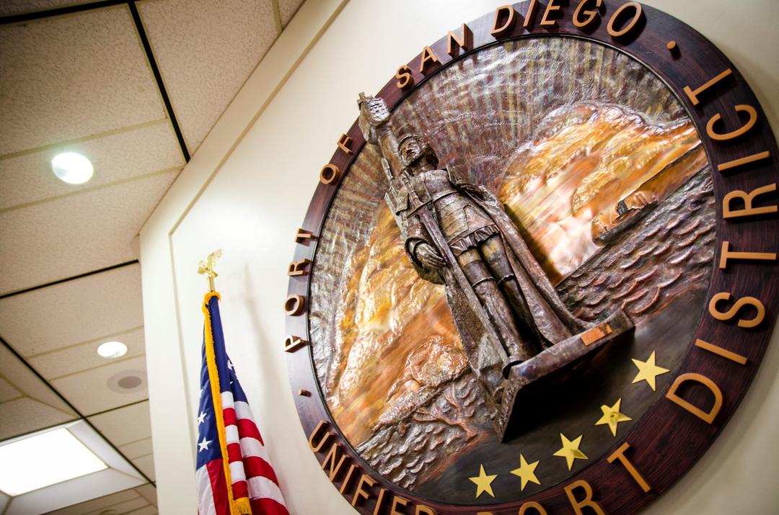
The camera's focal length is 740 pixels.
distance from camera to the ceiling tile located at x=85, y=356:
4.4 m
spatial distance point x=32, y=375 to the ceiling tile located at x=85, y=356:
0.3 m
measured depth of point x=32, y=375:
4.3 m
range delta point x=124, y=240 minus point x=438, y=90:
1.7 m
